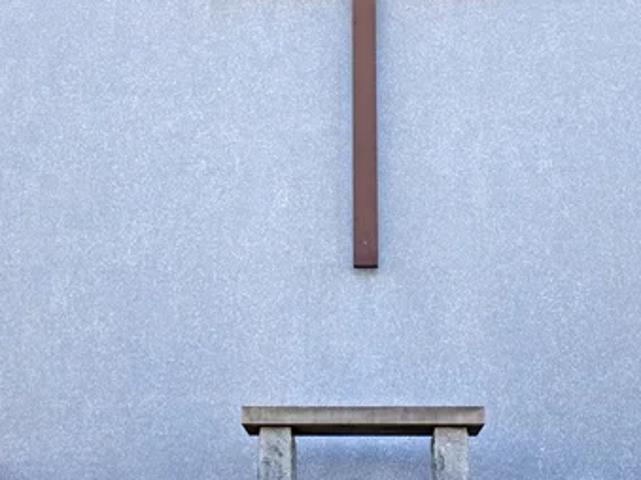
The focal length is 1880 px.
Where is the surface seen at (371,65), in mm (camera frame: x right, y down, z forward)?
(267, -915, 9820)

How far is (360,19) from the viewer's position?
9.92 meters

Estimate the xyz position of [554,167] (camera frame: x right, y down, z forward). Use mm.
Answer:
(1225, -380, 9795)

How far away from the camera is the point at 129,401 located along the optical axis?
957 cm

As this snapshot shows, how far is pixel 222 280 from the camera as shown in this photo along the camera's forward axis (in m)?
9.70

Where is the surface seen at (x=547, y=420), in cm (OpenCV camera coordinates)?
(115, 91, 950)

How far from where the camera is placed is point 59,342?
9637 mm

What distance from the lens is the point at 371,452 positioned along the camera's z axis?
9473 mm

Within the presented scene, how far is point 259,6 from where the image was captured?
33.2ft

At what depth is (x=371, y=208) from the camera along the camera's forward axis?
9652 mm

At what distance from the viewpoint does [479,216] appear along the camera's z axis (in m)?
9.76

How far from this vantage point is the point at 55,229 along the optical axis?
32.0ft
